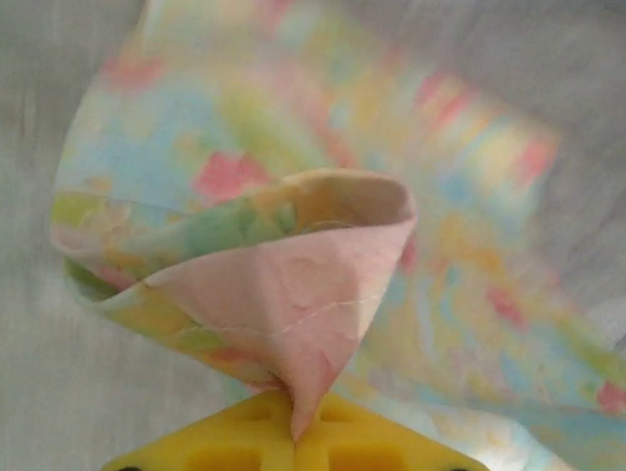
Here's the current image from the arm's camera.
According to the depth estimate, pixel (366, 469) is seventy-two millimetres from the camera.
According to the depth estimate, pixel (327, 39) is four hundred nineteen millimetres from the camera.
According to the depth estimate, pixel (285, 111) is three hundred eighty-four millimetres from the camera.
